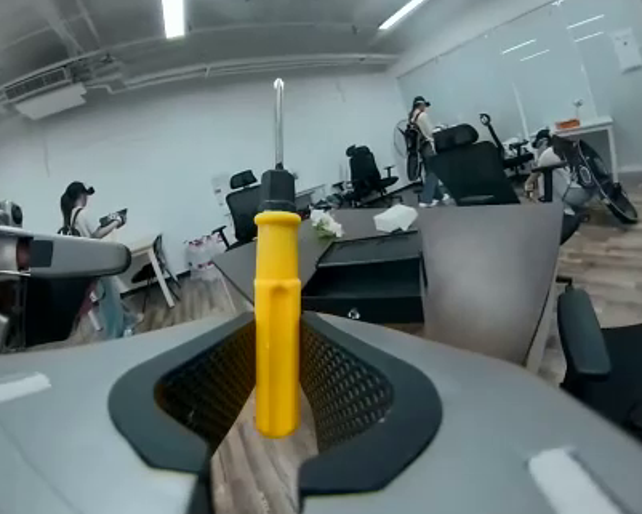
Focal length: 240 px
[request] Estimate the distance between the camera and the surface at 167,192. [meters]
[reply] About 2.78 m.
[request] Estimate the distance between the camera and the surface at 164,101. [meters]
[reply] About 2.45 m.
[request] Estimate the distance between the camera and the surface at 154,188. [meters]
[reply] About 2.69 m.
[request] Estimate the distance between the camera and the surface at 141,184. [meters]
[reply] About 2.60 m.
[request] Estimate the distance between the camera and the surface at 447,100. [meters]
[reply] About 3.32 m.
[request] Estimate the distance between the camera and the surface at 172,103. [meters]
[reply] About 2.50 m.
